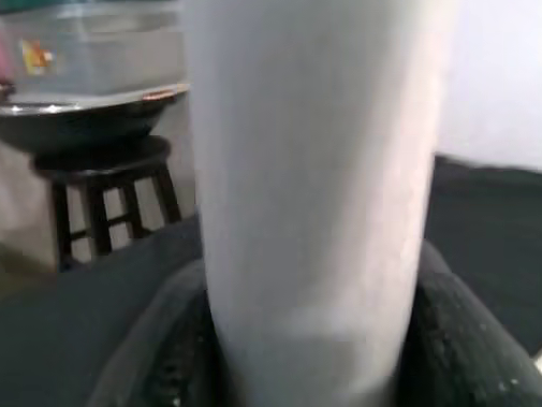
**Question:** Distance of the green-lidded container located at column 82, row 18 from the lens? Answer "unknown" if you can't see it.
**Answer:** Roughly 52.2 centimeters.

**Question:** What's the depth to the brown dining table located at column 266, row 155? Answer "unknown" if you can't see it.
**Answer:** unknown

